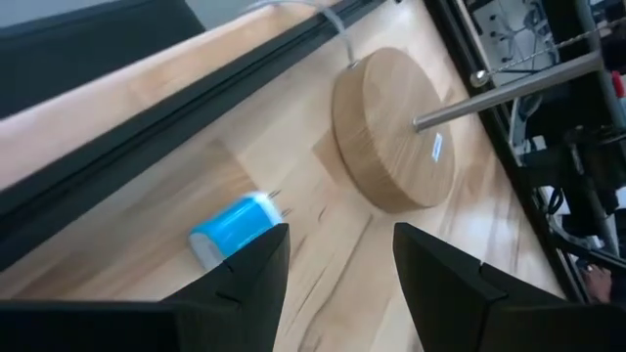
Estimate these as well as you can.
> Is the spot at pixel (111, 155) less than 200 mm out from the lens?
yes
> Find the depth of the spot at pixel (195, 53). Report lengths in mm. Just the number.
175
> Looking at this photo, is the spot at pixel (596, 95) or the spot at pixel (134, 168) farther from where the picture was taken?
spot at pixel (596, 95)
